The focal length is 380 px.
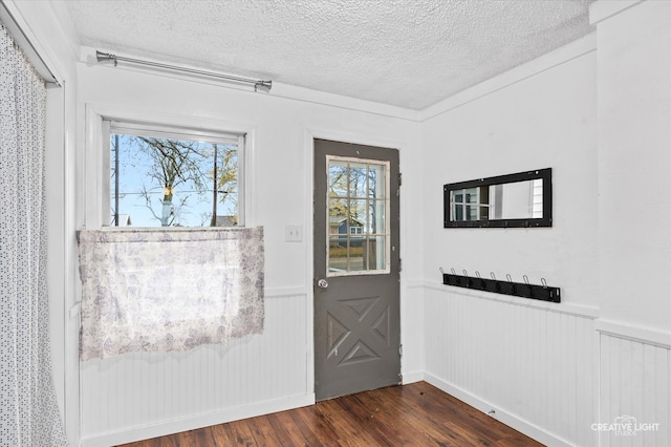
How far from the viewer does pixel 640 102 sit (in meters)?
1.74

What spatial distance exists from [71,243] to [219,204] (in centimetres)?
96

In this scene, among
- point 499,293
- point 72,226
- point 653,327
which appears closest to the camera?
point 653,327

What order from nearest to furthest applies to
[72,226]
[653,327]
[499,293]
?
1. [653,327]
2. [72,226]
3. [499,293]

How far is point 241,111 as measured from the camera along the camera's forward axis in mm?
2785

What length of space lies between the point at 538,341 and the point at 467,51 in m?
1.94

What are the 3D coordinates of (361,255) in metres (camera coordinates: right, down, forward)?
(0.22, 0.28, 3.25)

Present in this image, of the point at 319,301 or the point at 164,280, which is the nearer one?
the point at 164,280

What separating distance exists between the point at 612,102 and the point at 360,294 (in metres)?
2.16

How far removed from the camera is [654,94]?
169 centimetres

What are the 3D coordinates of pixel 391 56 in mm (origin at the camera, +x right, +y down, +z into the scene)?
(367, -1094, 2457)

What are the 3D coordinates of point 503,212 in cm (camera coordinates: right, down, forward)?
(122, -8, 272)

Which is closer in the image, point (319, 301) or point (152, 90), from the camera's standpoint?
point (152, 90)

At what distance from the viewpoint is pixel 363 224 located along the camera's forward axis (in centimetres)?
328

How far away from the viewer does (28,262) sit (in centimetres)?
149

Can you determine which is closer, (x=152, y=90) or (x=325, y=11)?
(x=325, y=11)

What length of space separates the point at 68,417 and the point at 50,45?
1893mm

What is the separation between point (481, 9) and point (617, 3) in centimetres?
62

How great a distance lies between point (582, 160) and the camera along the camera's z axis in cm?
224

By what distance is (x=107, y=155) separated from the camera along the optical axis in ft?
8.16

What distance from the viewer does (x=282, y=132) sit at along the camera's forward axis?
9.60ft

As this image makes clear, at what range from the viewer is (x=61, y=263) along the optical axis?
192 cm

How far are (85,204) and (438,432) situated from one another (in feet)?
8.95
